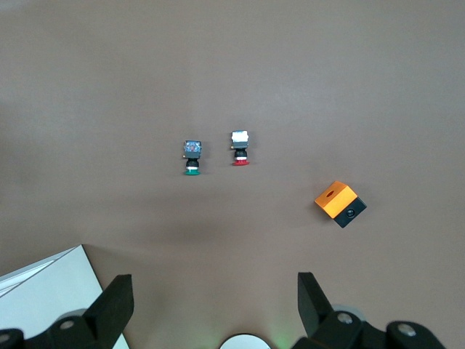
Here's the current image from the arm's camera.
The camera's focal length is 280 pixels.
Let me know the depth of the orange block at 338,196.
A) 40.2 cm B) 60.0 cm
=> B
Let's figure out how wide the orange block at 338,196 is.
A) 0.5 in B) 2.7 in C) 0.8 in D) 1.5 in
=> B
